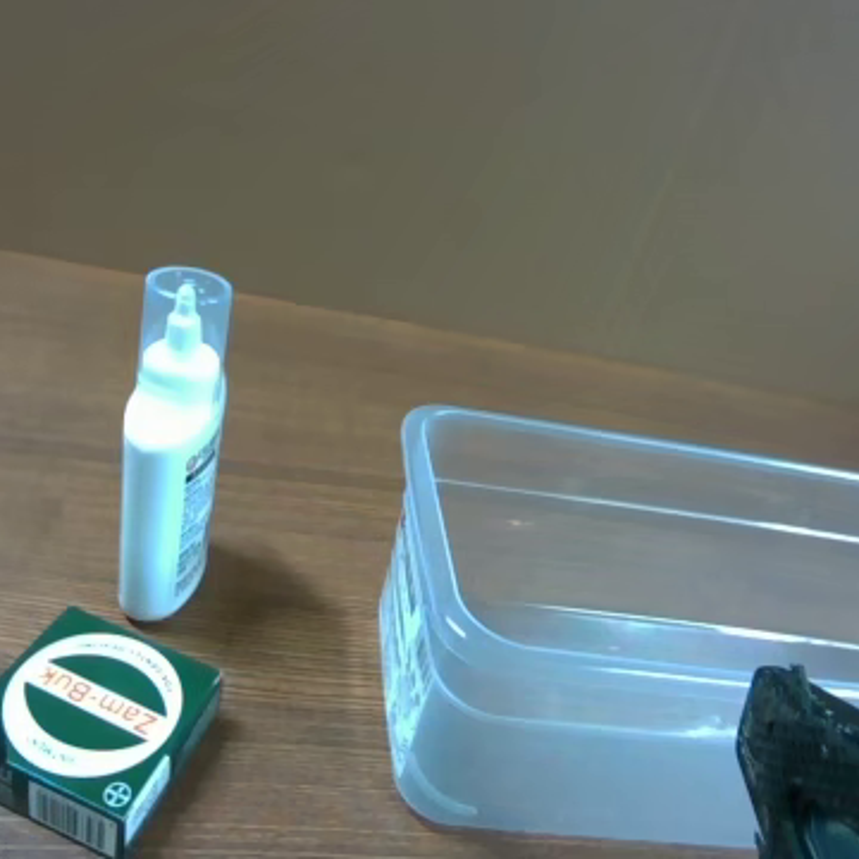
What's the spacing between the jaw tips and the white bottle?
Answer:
18.8 cm
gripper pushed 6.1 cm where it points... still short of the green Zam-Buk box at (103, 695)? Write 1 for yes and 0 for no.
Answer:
1
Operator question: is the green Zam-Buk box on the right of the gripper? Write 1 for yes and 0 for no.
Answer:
0
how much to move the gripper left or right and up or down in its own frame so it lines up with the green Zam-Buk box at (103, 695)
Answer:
left 8.8 cm; down 11.7 cm
